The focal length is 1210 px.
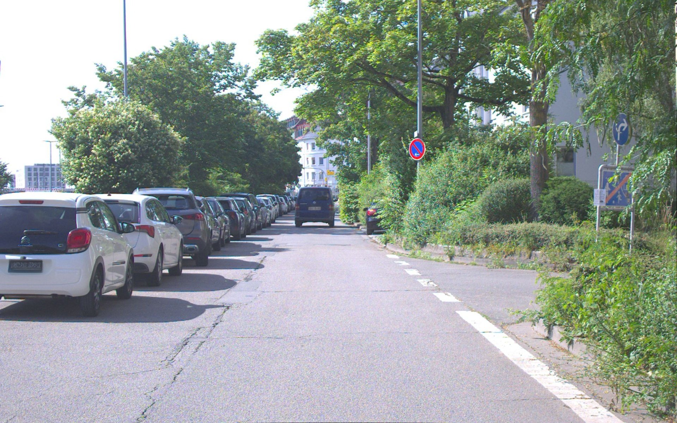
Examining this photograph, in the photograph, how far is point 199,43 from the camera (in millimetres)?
54747

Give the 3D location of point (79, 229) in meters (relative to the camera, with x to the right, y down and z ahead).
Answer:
(-3.04, 0.26, 14.26)

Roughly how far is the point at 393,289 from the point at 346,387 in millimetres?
9829

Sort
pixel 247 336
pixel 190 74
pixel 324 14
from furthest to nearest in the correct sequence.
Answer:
pixel 190 74 > pixel 324 14 > pixel 247 336

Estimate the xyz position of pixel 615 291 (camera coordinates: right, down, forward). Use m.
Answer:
(2.45, 0.74, 10.63)

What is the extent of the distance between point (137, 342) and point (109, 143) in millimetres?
21353

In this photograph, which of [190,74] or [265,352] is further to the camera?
[190,74]

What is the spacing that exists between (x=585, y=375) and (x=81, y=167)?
2510 centimetres

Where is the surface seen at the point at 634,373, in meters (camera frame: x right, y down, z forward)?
(2.04, 1.13, 8.26)

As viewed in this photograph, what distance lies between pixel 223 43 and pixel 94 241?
38.8 meters

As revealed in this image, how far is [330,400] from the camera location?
8878 millimetres

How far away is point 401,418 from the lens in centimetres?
821

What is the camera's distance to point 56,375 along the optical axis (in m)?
10.1

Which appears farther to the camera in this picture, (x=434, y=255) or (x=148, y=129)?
(x=148, y=129)

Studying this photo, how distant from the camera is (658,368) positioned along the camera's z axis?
9.04 meters

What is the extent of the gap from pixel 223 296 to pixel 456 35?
22129mm

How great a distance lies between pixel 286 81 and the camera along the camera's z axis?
123 feet

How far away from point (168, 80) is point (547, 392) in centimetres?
4253

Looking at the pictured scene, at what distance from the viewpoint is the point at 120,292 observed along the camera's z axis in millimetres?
15407

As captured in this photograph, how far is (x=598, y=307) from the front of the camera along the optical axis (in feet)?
35.8

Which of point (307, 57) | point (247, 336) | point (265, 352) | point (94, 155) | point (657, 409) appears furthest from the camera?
point (307, 57)

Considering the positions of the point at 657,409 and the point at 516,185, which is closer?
the point at 657,409

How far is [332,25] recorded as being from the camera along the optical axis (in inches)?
1494
